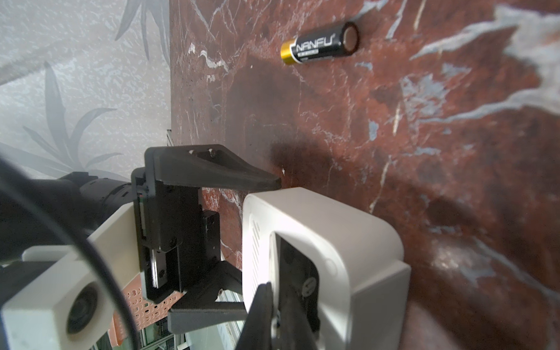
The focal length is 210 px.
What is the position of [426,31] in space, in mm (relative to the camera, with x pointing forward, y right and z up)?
(82, 56, 51)

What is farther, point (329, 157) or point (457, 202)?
point (329, 157)

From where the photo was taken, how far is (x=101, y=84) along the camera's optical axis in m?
0.518

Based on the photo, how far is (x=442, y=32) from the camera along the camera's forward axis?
0.255 ft

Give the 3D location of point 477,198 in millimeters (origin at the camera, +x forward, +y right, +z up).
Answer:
(75, 68, -7)

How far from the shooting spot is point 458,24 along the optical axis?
0.243ft

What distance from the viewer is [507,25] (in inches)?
2.56

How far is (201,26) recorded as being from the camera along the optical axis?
0.295 metres

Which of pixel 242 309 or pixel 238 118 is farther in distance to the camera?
pixel 238 118

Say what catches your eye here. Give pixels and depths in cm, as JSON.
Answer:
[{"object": "battery", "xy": [321, 46], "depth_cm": 10.7}, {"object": "alarm", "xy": [339, 230], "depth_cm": 8.7}]

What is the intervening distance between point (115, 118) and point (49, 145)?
0.162 meters

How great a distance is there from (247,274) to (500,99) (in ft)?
0.448

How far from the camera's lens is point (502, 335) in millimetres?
73

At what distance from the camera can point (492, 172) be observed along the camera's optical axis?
71mm

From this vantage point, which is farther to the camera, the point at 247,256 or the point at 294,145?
the point at 294,145

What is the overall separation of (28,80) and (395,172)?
0.735 m

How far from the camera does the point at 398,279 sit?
0.084 meters

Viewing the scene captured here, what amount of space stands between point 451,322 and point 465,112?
0.075m
